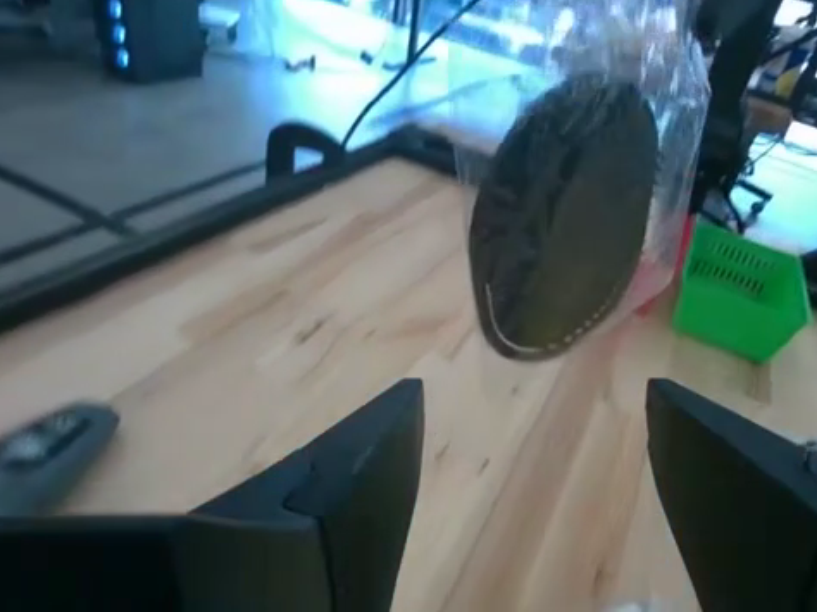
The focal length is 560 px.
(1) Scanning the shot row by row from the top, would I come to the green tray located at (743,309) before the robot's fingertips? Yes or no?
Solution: yes
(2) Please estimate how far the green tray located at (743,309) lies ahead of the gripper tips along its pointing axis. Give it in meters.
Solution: 0.356 m
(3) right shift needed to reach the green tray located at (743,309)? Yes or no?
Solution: yes
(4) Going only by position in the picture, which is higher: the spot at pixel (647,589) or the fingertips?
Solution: the fingertips
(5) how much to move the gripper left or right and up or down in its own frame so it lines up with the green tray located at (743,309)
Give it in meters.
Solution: 0.205 m to the right / 0.111 m down
